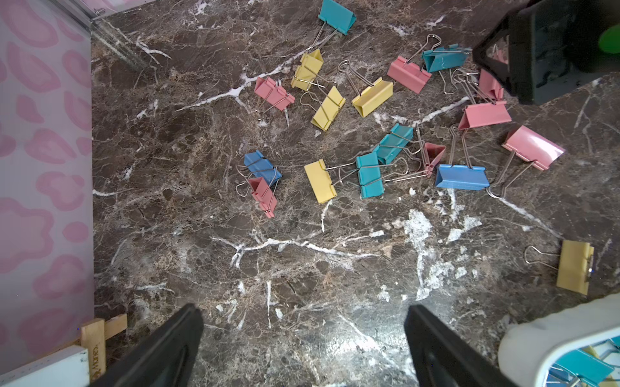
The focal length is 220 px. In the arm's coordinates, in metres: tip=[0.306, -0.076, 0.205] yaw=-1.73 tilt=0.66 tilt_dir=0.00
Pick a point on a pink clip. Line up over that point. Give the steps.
Pink clip: at (532, 147)
Spot straight below the gripper: (321, 262)
Error right in the picture ≈ 0.251 m
Error up in the picture ≈ 0.125 m
Picture right, in the arm's axes = (cos(yaw), sin(yaw)) = (cos(-1.73), sin(-1.73)) = (-0.159, -0.987)
Picture up, in the arm's axes = (-sin(yaw), cos(yaw)) = (0.987, -0.159)
Move = error right × picture right + error up × picture up = 0.251 × (-0.159, -0.987) + 0.125 × (0.987, -0.159) = (0.083, -0.268) m
Target = tip + move = (0.306, -0.076) + (0.083, -0.268) = (0.389, -0.344) m
Length of the move = √(0.083² + (-0.268)²) = 0.281 m
Lined up before the move (within 0.02 m)? 0.281 ≥ 0.02, so no
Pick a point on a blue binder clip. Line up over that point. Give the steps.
Blue binder clip: at (442, 58)
Spot straight below the gripper: (321, 262)
Error right in the picture ≈ 0.161 m
Error up in the picture ≈ 0.240 m
Picture right, in the arm's axes = (cos(yaw), sin(yaw)) = (cos(-1.73), sin(-1.73)) = (-0.159, -0.987)
Picture up, in the arm's axes = (-sin(yaw), cos(yaw)) = (0.987, -0.159)
Move = error right × picture right + error up × picture up = 0.161 × (-0.159, -0.987) + 0.240 × (0.987, -0.159) = (0.211, -0.197) m
Target = tip + move = (0.306, -0.076) + (0.211, -0.197) = (0.517, -0.273) m
Length of the move = √(0.211² + (-0.197)²) = 0.289 m
Lined up before the move (within 0.02 m)? 0.289 ≥ 0.02, so no
